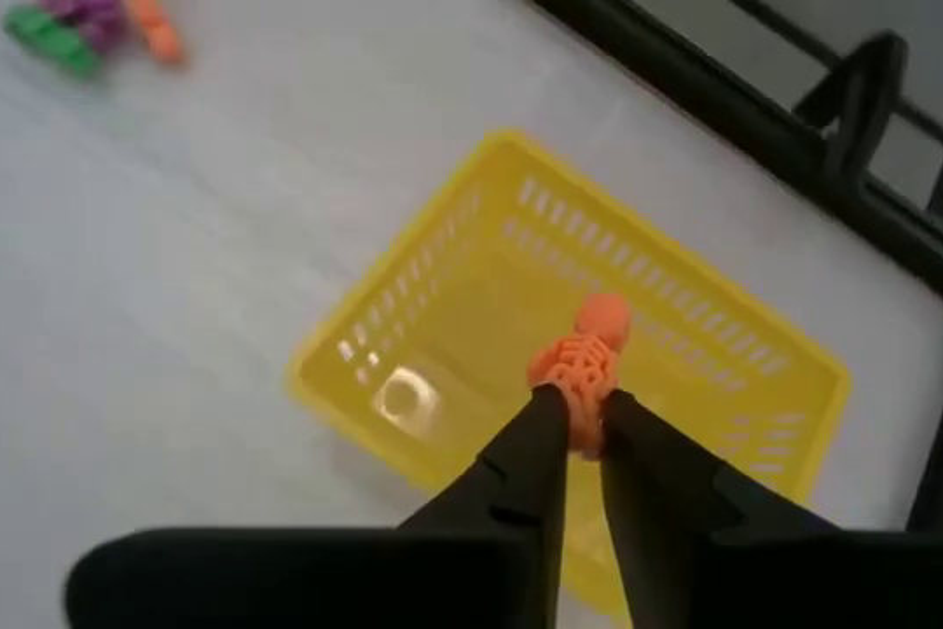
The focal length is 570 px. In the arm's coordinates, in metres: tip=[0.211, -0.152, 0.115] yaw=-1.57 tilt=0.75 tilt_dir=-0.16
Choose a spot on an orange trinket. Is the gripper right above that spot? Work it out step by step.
Orange trinket: at (582, 350)
Going straight down, the gripper lands at: (511, 475)
Offset right in the image ~ 0.001 m
Offset up in the image ~ 0.013 m
Image right, in the arm's axes = (cos(yaw), sin(yaw)) = (cos(-1.57), sin(-1.57)) = (0.001, -1.000)
Image up, in the arm's axes = (-sin(yaw), cos(yaw)) = (1.000, 0.001)
Move = offset right * image right + offset up * image up = 0.001 * (0.001, -1.000) + 0.013 * (1.000, 0.001) = (0.013, -0.001) m
Goal = tip + move = (0.211, -0.152) + (0.013, -0.001) = (0.224, -0.153) m
Distance to move = sqrt(0.013**2 + (-0.001)**2) = 0.013 m
Lined up (within 0.02 m)? 0.013 < 0.02, so yes
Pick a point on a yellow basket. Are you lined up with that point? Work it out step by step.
Yellow basket: at (489, 315)
Going straight down, the gripper lands at: (511, 475)
Offset right in the image ~ -0.010 m
Offset up in the image ~ 0.062 m
Image right, in the arm's axes = (cos(yaw), sin(yaw)) = (cos(-1.57), sin(-1.57)) = (0.001, -1.000)
Image up, in the arm's axes = (-sin(yaw), cos(yaw)) = (1.000, 0.001)
Move = offset right * image right + offset up * image up = -0.010 * (0.001, -1.000) + 0.062 * (1.000, 0.001) = (0.062, 0.010) m
Goal = tip + move = (0.211, -0.152) + (0.062, 0.010) = (0.273, -0.142) m
Distance to move = sqrt(0.062**2 + 0.010**2) = 0.063 m
Lined up (within 0.02 m)? 0.063 >= 0.02, so no
